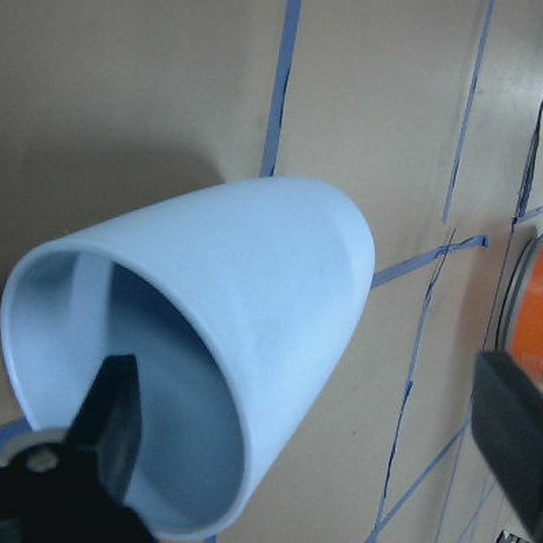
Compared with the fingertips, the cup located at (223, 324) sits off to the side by 0.019 metres to the left.
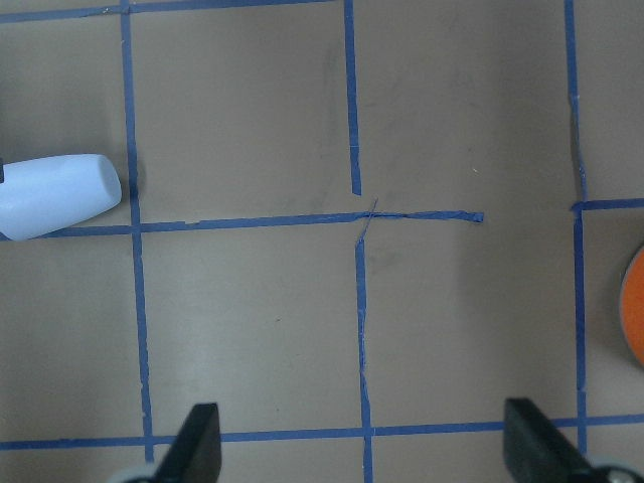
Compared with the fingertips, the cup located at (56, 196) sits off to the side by 0.273 metres to the left.
